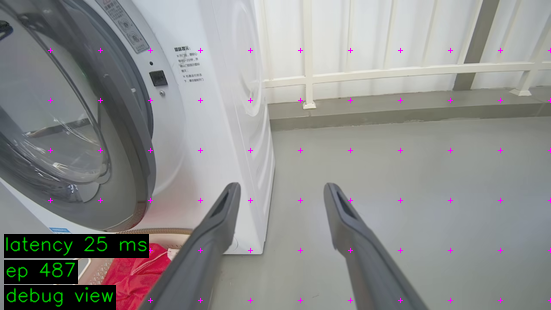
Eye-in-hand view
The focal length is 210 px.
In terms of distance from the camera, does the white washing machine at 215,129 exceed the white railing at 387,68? Nope.
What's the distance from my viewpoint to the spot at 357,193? The depth is 70.1 cm.
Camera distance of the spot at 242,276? 51.6 cm, roughly.
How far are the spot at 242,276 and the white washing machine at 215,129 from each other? My estimate is 37.1 cm.
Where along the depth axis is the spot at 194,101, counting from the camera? The depth is 30.5 cm.
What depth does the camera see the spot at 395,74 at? Looks like 106.1 cm.
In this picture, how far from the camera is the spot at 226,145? 34.5 cm.
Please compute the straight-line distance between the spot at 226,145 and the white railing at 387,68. Straight line: 109.7 cm.
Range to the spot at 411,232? Depth: 55.3 cm.
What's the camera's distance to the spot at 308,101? Somewhere near 115.6 cm.
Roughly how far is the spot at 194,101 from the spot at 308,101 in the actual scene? roughly 94.6 cm
